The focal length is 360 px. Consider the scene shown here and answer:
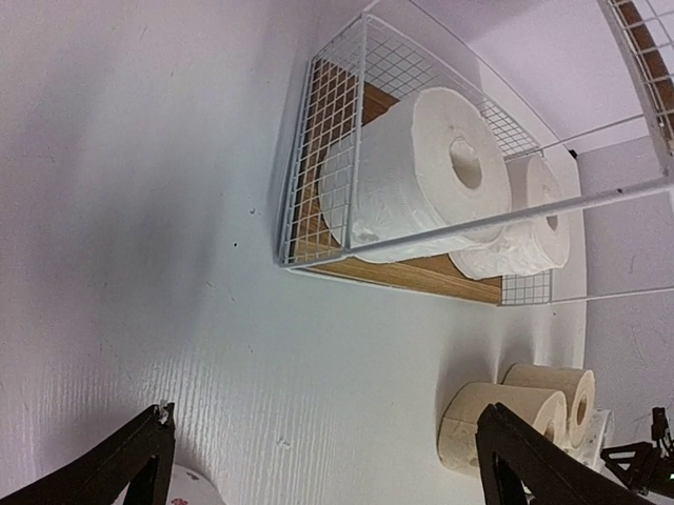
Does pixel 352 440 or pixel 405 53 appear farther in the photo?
pixel 405 53

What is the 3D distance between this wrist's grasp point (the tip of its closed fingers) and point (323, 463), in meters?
0.208

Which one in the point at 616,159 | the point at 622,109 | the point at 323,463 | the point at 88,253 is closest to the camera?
the point at 88,253

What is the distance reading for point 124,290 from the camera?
0.200 m

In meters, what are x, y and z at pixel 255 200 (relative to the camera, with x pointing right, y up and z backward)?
(-0.052, 0.034, -0.258)

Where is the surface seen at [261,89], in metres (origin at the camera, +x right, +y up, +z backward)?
(-0.053, 0.128, -0.272)

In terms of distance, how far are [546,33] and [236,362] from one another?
637mm

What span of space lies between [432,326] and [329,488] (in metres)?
0.186

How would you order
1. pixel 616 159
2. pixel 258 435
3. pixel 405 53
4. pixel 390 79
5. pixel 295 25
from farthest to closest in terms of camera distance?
pixel 616 159 → pixel 405 53 → pixel 390 79 → pixel 295 25 → pixel 258 435

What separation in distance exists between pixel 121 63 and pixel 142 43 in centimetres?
2.5

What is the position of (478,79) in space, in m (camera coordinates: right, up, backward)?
(0.236, 0.260, -0.483)

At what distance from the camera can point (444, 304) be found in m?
0.361

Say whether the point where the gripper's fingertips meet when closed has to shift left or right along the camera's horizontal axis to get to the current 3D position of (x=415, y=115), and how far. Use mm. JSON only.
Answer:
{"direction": "right", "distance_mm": 52}

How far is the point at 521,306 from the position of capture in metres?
0.461

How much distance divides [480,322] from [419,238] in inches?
11.80

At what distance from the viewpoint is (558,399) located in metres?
0.293

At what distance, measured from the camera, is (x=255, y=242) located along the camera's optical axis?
25.4 centimetres

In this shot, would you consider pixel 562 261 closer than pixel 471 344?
Yes

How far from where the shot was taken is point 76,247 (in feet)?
0.607

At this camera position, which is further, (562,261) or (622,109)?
(622,109)

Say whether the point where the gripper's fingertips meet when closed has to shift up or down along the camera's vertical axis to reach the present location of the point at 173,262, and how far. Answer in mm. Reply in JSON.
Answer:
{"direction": "up", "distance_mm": 42}

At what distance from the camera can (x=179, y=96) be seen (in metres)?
0.233

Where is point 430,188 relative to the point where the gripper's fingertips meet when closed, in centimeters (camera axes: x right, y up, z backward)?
(5.8, 8.5, -10.0)

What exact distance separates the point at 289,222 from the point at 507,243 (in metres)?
0.191

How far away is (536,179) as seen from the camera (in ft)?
0.940

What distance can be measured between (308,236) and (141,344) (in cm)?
14.0

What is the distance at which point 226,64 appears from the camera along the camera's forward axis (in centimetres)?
25.6
